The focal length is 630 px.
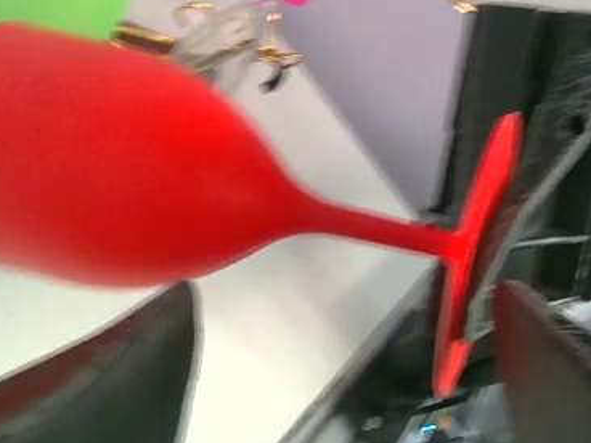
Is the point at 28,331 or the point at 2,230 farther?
the point at 28,331

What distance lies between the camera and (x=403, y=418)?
59.8 centimetres

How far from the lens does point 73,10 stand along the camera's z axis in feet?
1.22

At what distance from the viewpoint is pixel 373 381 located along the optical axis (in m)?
0.60

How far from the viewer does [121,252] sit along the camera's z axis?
0.17 metres

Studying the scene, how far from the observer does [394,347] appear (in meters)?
0.62

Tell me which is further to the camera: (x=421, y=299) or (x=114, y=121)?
(x=421, y=299)

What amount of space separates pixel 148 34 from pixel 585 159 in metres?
0.50

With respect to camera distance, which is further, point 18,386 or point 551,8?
point 551,8

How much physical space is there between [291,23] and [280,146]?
26.6 cm

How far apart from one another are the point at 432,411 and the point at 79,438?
59.5cm

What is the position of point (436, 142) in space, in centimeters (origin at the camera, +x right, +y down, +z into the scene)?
(19.4, -10.9, 84.8)

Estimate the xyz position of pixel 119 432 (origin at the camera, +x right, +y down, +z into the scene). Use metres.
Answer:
(-0.027, 0.033, 0.099)

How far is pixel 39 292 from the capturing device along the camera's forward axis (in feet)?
1.43

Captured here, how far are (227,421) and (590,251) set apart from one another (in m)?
0.34

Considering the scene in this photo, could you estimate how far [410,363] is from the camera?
58.7 cm

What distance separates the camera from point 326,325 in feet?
1.99
